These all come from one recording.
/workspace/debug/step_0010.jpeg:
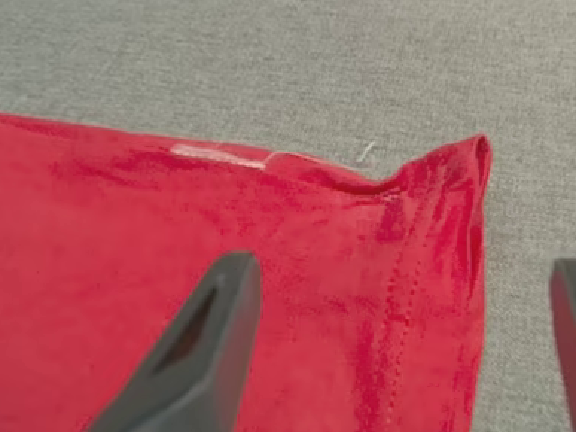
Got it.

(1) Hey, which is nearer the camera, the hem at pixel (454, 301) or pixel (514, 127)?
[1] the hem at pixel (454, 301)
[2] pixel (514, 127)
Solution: 1
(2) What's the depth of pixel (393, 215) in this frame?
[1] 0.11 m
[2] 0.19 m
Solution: 2
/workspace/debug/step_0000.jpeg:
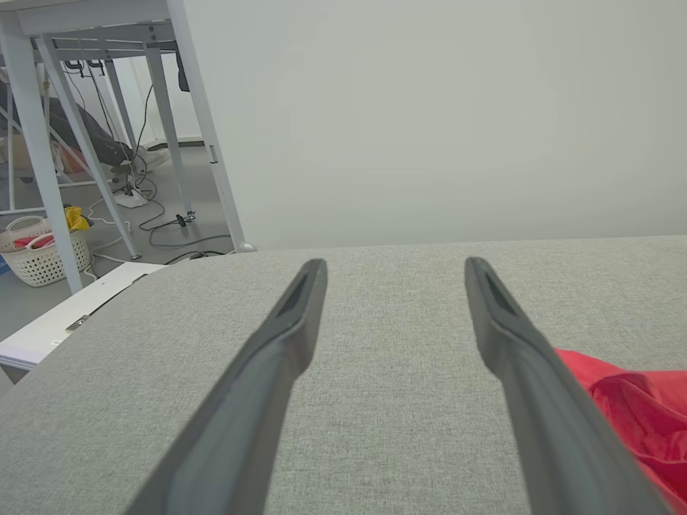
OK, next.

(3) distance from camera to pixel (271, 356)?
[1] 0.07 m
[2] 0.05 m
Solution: 1
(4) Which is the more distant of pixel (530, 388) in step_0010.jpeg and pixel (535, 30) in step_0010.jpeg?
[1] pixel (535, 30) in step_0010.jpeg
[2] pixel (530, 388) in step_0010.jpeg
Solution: 1
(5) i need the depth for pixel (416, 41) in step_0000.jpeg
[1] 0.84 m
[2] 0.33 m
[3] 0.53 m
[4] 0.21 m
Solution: 3
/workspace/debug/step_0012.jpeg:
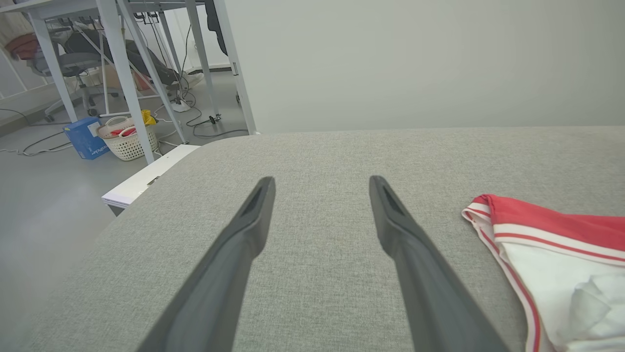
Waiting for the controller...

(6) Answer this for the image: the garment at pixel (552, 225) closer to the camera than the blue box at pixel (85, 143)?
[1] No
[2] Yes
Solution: 2
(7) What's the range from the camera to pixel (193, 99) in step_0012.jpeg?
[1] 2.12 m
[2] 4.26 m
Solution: 1
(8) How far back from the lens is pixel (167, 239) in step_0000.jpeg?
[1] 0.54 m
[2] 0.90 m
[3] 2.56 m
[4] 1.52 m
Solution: 4
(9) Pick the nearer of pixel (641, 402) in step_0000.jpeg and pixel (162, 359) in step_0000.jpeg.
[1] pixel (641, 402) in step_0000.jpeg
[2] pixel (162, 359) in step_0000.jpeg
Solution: 1
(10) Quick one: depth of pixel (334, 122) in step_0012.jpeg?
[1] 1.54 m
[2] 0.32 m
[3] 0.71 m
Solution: 3
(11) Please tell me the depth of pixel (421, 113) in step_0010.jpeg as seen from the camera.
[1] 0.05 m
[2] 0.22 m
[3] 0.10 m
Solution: 2
